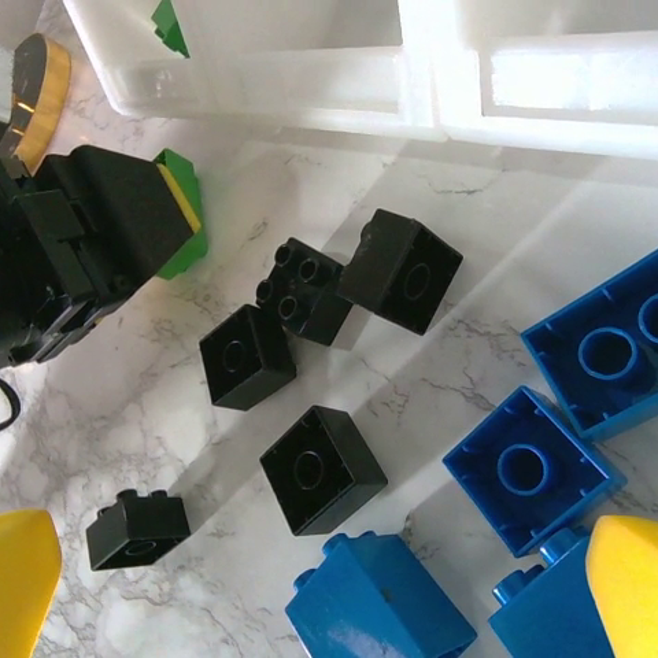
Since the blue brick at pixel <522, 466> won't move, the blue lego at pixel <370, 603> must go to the right in the image to meet it.
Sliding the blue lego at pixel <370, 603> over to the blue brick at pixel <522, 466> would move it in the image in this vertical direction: up.
